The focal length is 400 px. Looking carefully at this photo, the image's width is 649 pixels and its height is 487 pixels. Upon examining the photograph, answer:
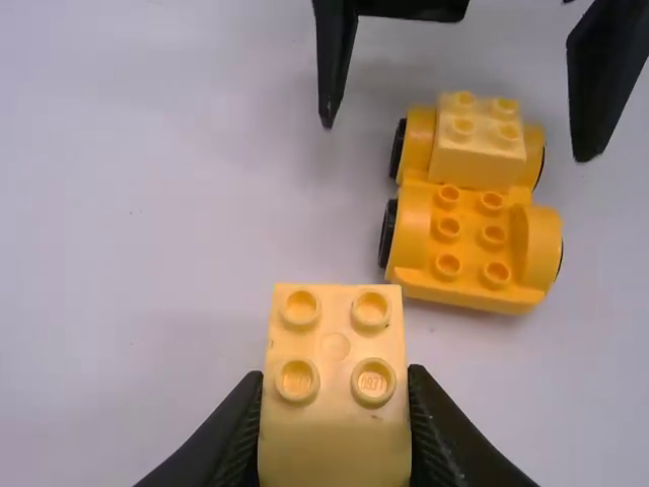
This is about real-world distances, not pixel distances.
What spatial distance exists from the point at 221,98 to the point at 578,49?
0.564 ft

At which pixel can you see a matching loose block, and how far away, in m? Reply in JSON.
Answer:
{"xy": [335, 436], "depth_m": 0.084}

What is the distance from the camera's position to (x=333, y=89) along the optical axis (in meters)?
0.147

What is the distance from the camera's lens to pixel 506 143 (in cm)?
14.3

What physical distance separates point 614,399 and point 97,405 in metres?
0.173

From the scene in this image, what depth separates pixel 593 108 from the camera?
143 mm

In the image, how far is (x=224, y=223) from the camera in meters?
0.170

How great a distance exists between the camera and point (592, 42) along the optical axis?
150 millimetres

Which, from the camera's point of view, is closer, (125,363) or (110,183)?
(125,363)

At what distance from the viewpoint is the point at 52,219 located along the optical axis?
0.168 metres

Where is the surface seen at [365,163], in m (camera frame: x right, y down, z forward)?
(0.016, -0.041, 0.193)

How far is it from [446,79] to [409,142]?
10.1 centimetres

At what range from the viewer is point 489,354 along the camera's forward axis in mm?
141

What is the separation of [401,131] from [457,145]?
3.2 centimetres

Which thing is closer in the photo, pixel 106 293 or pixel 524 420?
pixel 524 420

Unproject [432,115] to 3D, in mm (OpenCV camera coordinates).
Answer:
(41, -54, 163)

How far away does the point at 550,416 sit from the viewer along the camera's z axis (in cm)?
13.0

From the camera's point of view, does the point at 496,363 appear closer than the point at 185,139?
Yes
